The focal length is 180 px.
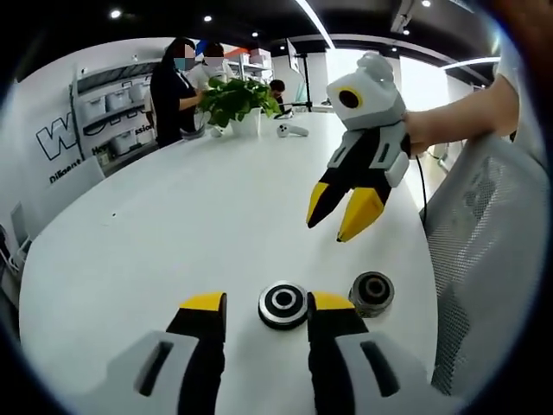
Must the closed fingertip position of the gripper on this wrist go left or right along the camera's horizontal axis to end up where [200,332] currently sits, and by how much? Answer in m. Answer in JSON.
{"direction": "left", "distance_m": 0.036}

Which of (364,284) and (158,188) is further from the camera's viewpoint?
(158,188)

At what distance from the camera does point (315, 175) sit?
0.370 metres

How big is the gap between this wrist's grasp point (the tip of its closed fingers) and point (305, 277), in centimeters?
6.6

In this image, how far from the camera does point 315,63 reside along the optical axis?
3.917 metres

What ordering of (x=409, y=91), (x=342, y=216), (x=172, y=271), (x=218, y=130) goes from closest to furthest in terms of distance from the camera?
(x=172, y=271)
(x=342, y=216)
(x=218, y=130)
(x=409, y=91)

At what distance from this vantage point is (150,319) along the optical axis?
13.2 centimetres

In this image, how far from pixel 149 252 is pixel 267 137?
0.628m

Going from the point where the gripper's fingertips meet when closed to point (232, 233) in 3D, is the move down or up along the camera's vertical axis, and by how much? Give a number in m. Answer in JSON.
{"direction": "up", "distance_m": 0.029}

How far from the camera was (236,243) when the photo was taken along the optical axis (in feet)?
0.733

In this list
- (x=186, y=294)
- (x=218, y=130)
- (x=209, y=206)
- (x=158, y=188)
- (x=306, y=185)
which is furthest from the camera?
(x=218, y=130)

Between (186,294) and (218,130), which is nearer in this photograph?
(186,294)

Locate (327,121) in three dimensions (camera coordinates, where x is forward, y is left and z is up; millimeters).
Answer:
(1090, -357, 609)

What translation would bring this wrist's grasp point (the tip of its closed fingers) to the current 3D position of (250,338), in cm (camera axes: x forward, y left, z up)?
(0.9, 2.3, -4.7)

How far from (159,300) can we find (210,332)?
0.136 metres

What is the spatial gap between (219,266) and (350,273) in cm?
14.2

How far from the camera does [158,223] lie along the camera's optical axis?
0.271 m

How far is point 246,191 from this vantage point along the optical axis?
334 millimetres

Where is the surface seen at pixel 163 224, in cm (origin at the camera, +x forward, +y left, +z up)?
(26.8, 18.6, -2.1)

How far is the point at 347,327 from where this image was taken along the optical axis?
7.0 cm

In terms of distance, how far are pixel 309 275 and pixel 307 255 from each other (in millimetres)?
28

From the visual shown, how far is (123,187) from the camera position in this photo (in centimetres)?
46.0

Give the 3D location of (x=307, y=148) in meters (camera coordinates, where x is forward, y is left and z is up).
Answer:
(0.544, -0.104, 0.199)

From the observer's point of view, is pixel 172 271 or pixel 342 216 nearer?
pixel 172 271

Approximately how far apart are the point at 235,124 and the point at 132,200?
1.789 feet

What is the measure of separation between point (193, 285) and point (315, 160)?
0.396 meters

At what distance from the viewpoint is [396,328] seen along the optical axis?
111mm
